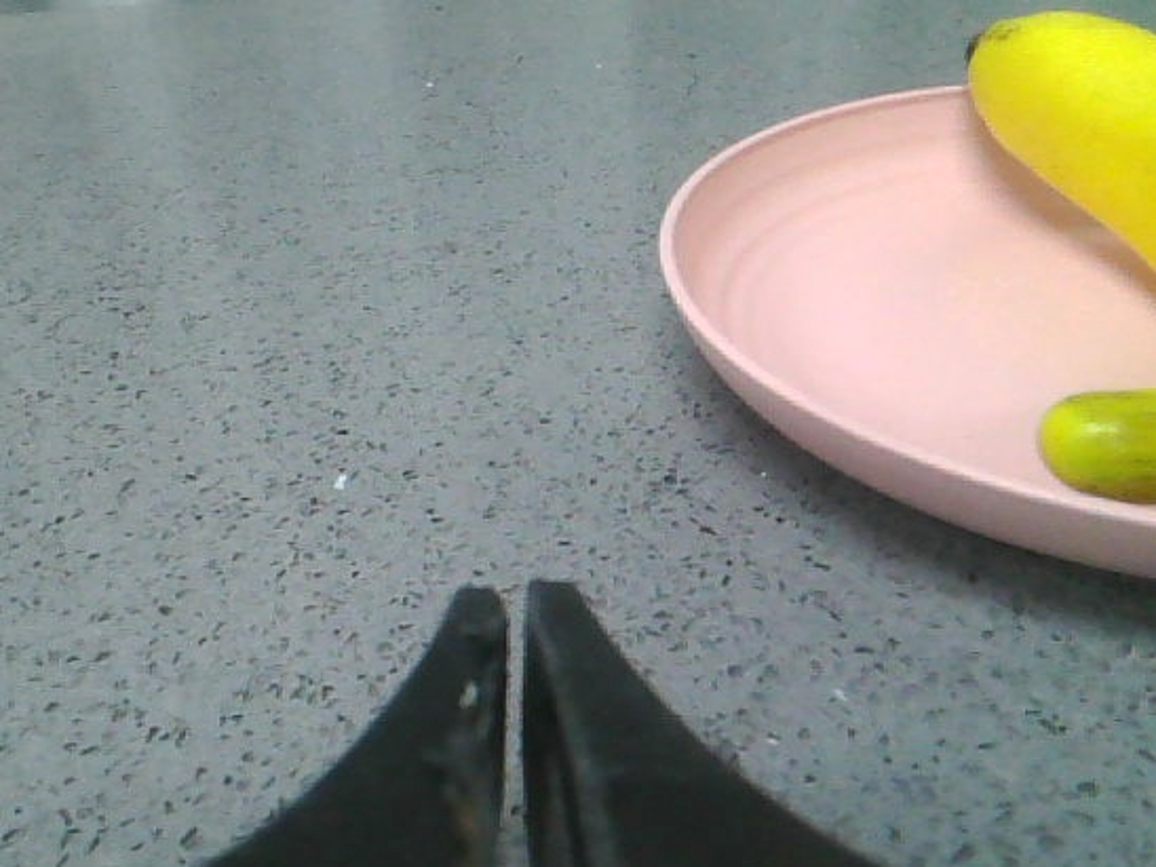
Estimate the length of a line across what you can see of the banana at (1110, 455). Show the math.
Actual size ≈ 1.6 cm
Opposite edges: (1110, 393), (1110, 496)
Size in the image = 496 - 393 = 103 px
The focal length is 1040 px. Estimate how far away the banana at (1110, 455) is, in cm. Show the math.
Depth = focal length × actual size / size in the image = 1040 × 1.6 / 103 = 16.2 cm
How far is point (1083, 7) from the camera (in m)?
0.49
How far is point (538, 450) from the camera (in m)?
0.23
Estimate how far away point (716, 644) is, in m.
0.18
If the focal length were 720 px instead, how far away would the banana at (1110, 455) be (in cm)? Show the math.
Depth = focal length × actual size / size in the image = 720 × 1.6 / 103 = 11.2 cm
